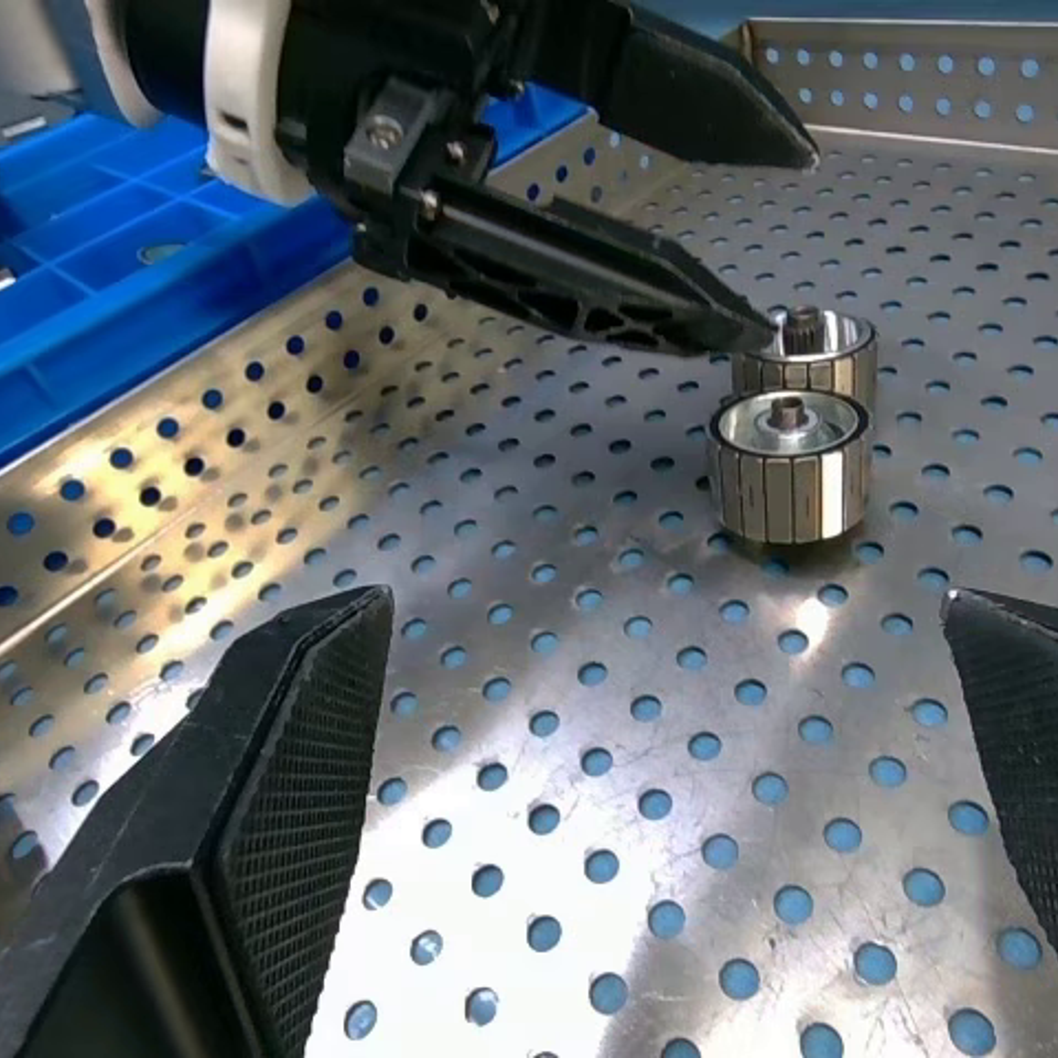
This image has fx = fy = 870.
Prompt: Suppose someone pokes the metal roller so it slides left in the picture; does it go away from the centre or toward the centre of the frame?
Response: Toward the centre

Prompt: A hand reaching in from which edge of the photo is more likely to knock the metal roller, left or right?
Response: Right

